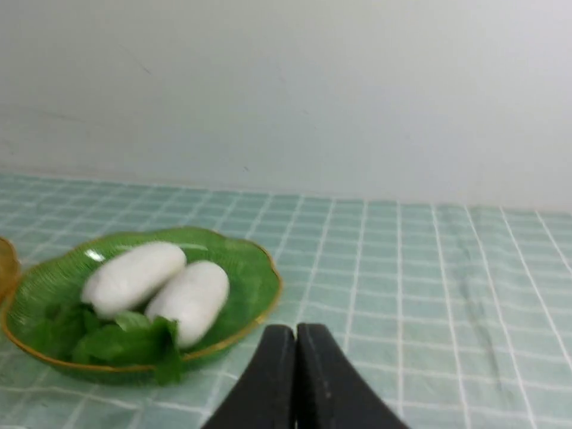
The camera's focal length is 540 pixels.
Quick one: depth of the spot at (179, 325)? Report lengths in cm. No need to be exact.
The camera is 42 cm from the spot at (179, 325).
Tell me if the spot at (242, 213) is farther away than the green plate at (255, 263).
Yes
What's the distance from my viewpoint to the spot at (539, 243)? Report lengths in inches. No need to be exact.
It's about 26 in away.
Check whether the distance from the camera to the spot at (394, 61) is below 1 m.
Yes
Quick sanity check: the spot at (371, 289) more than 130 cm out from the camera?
No
